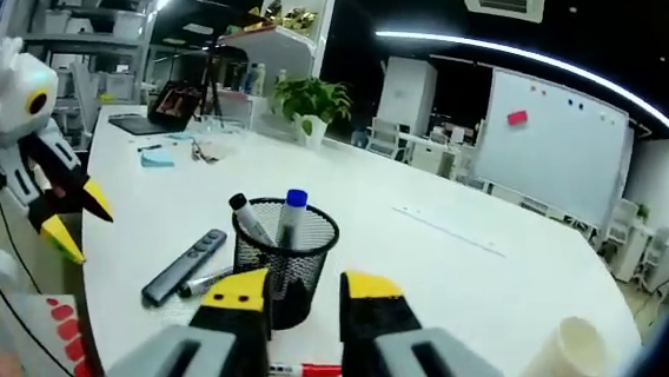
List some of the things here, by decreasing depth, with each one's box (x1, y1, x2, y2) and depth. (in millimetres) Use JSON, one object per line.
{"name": "green potted plant", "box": [274, 77, 352, 150], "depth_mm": 1001}
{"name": "laptop", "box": [108, 81, 201, 135], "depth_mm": 932}
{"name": "blue sticky note", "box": [141, 148, 174, 167], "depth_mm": 512}
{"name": "dark gray remote control", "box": [141, 230, 227, 306], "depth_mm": 195}
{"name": "black mesh pen holder", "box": [232, 198, 339, 330], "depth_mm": 167}

